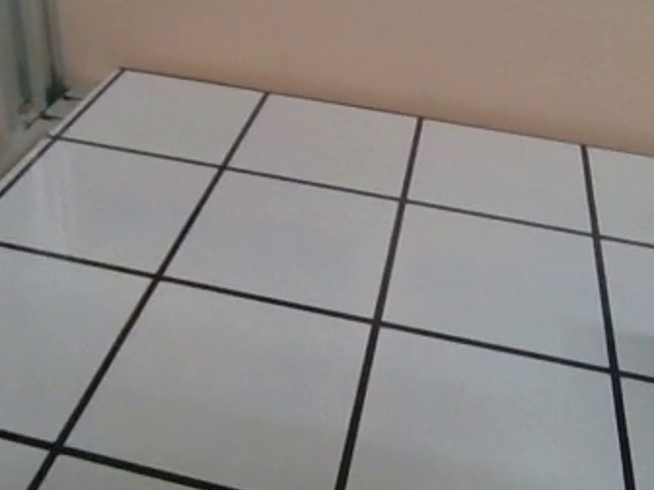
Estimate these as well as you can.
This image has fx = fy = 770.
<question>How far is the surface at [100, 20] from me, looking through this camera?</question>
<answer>About 50.2 cm</answer>
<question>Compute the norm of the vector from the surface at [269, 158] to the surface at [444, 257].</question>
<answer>About 12.0 cm</answer>
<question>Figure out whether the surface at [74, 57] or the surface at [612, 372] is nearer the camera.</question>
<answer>The surface at [612, 372]</answer>
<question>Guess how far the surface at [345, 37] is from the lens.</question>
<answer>About 48.1 cm</answer>
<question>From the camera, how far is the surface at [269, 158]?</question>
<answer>About 43.5 cm</answer>
